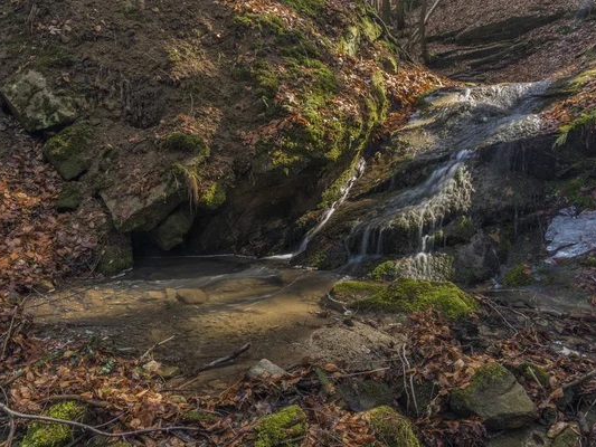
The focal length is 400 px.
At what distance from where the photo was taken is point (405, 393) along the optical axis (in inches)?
141

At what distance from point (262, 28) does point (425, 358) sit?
836 cm

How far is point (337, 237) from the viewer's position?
8137 mm

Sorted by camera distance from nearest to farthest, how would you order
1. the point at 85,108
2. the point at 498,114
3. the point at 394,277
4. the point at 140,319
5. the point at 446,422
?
the point at 446,422 → the point at 140,319 → the point at 394,277 → the point at 85,108 → the point at 498,114

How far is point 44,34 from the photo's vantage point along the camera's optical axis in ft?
29.0

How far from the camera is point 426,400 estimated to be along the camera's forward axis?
3.49 m

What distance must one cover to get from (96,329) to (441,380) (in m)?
3.83

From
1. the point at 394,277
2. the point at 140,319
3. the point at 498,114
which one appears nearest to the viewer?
the point at 140,319

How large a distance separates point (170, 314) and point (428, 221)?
485 centimetres

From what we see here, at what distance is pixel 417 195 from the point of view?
8.29m

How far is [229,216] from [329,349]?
186 inches

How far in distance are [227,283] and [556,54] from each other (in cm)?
1545

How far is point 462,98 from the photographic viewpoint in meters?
11.3

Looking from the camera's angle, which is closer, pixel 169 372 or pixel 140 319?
pixel 169 372

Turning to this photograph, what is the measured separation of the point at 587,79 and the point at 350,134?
5964 millimetres

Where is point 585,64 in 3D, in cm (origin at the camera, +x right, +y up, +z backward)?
(924, 512, -1297)

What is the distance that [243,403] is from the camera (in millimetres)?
3359

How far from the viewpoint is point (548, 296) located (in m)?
5.94

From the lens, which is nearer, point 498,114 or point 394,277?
point 394,277

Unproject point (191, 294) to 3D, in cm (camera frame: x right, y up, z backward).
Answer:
(-160, -107, -610)

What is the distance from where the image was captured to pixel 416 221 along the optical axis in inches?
297

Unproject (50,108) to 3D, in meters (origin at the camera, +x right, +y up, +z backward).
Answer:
(-4.97, 2.30, -8.15)
